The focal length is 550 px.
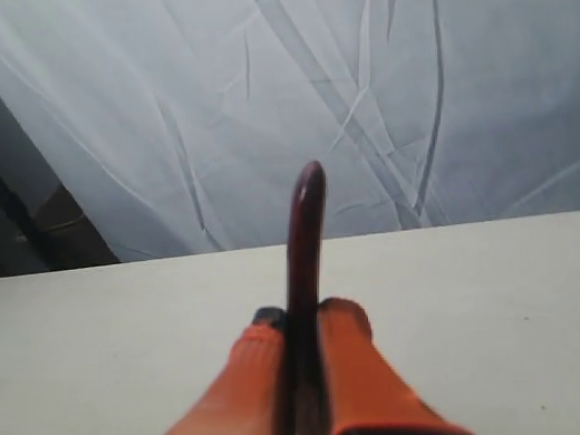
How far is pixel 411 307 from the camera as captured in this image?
34.5 cm

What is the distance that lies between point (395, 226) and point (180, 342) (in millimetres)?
271

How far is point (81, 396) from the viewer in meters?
0.434

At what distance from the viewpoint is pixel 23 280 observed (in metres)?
0.709

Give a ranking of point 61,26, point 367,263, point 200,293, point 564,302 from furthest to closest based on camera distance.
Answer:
1. point 61,26
2. point 200,293
3. point 367,263
4. point 564,302

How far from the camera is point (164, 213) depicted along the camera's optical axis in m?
0.733

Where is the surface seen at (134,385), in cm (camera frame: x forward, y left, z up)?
(41.4, 11.5, -12.4)

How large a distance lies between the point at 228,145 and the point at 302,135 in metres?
0.097

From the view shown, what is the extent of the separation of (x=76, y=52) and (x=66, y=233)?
1.118ft

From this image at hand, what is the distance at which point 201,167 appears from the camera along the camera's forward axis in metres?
0.653

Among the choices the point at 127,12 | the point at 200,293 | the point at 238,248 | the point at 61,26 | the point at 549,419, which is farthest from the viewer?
the point at 238,248

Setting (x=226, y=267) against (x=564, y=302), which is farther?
(x=226, y=267)

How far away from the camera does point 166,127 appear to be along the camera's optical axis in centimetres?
63.4

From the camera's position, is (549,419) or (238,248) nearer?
(549,419)

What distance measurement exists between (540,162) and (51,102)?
55.9cm

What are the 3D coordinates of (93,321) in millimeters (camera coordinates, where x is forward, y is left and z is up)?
(527, 185, -98)

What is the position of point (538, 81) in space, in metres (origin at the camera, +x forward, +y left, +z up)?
(0.430, -0.195, 0.107)

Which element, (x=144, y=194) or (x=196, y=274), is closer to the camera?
(x=196, y=274)

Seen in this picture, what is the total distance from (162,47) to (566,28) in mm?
373

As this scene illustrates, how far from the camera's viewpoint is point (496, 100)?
1.489 ft

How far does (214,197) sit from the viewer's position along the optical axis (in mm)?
677

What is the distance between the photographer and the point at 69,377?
464 millimetres

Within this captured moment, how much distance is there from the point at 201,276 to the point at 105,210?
335 millimetres
